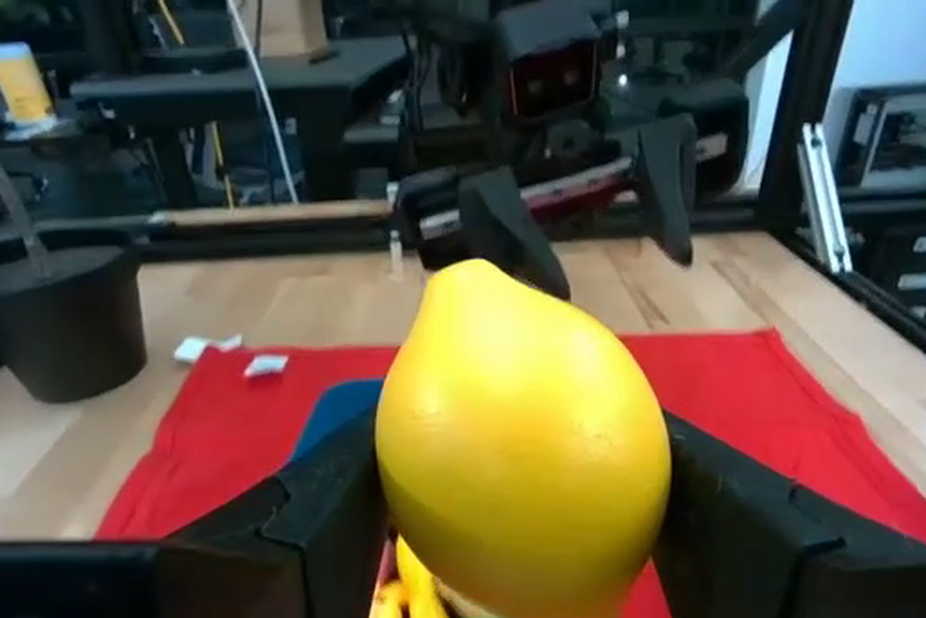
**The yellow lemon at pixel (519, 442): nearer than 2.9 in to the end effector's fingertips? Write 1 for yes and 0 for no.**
1

